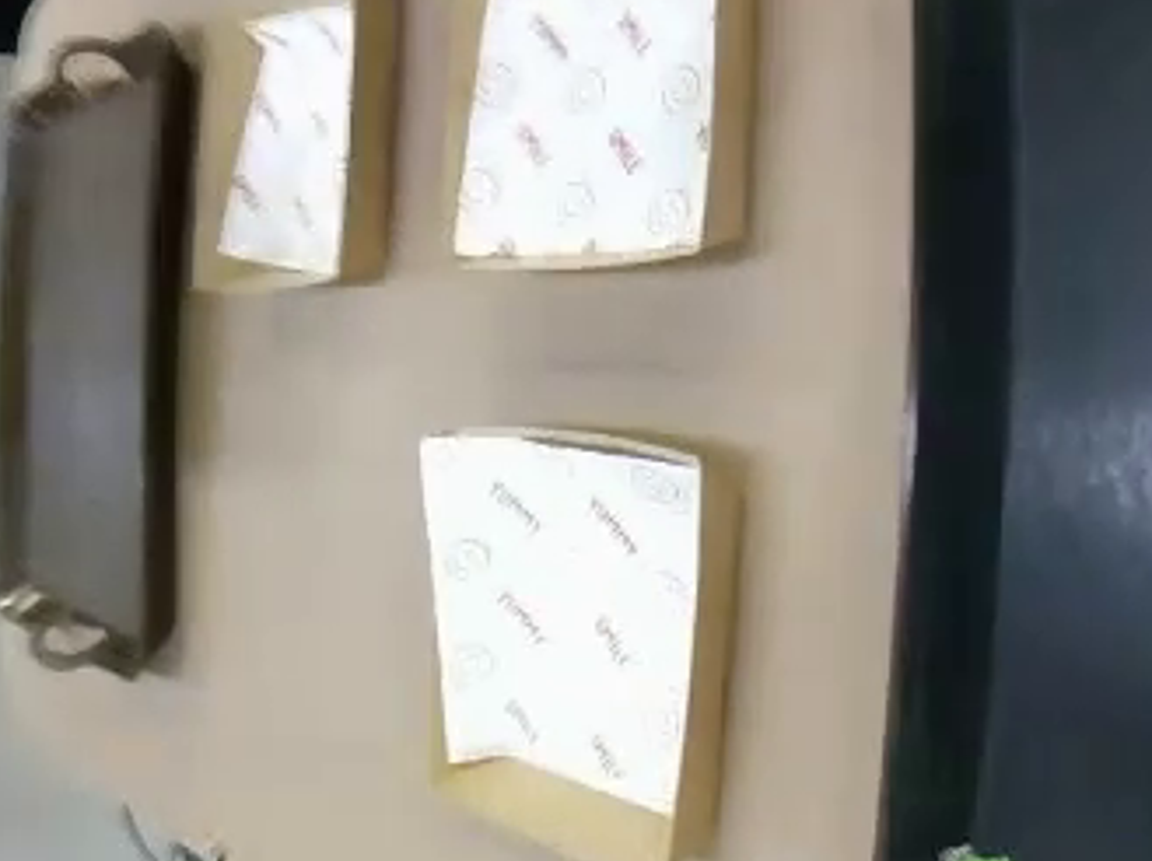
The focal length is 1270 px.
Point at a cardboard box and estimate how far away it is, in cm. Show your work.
Position in the image: (579, 547)
Opposite edges: (579, 435), (579, 859)
Size in pixels = 859 - 435 = 424 px
Physical size ≈ 14.9 cm
Depth = focal length · physical size / size in pixels = 1270 · 14.9 / 424 = 44.6 cm
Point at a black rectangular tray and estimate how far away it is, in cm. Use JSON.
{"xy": [82, 572], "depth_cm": 80.6}
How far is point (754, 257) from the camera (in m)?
0.40
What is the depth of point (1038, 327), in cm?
32.6
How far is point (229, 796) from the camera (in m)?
0.68
